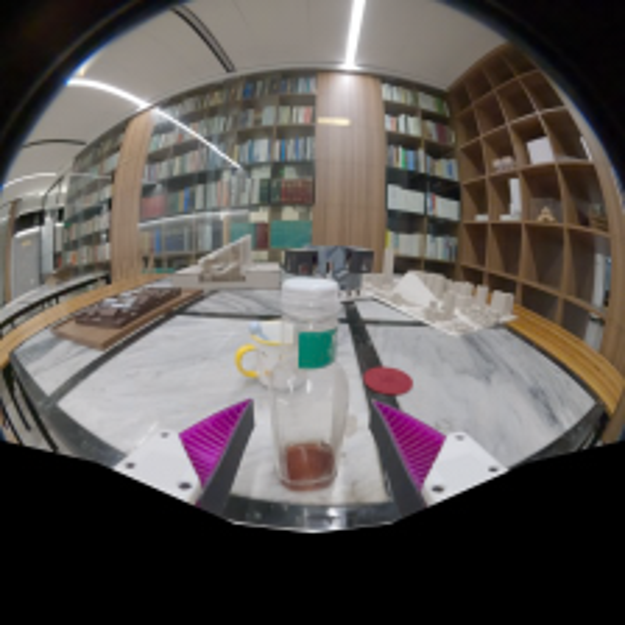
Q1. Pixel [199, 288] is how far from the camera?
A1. About 1.06 meters

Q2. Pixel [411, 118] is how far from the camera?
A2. About 1.96 meters

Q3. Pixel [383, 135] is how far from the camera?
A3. About 2.05 meters

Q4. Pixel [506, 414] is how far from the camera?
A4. About 0.28 meters

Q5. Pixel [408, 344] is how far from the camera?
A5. About 0.57 meters

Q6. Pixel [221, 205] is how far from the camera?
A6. About 2.39 meters

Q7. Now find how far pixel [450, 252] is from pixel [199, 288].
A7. About 2.61 meters

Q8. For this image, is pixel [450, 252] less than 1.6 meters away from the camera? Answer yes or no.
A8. No

